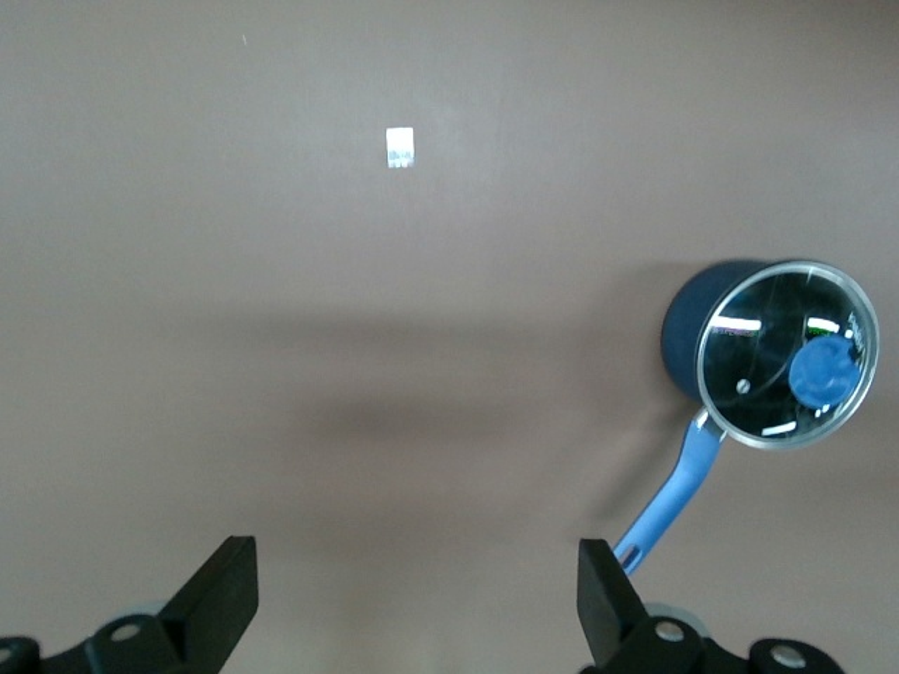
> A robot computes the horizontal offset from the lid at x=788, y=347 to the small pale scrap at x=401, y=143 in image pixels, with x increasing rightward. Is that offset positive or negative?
negative
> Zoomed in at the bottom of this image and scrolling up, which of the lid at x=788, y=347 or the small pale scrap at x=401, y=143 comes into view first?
the lid
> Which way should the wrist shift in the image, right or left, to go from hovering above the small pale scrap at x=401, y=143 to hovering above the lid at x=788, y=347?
right
